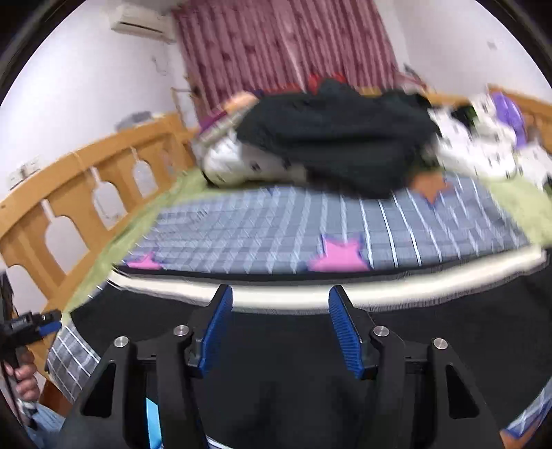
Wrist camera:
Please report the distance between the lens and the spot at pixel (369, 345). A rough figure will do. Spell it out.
Three inches
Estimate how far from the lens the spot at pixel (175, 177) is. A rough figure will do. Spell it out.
Forty-two inches
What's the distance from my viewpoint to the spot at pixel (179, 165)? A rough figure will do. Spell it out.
Forty-three inches
